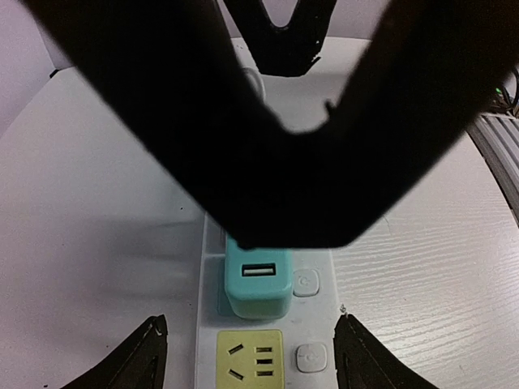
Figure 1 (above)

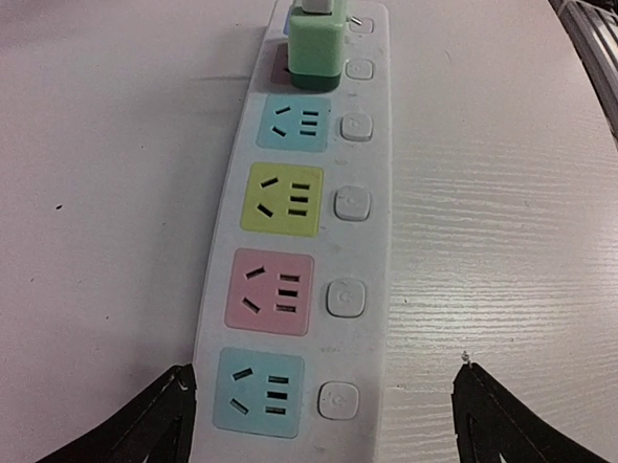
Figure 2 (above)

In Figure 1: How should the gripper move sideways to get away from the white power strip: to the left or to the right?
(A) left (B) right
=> A
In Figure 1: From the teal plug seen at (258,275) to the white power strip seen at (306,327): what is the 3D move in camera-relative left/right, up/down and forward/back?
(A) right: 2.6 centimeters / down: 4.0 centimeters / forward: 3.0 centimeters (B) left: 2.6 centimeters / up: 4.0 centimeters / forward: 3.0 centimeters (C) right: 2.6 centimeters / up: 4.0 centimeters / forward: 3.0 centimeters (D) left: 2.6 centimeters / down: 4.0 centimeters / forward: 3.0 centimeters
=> A
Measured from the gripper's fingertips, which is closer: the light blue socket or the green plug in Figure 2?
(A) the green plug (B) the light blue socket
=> B
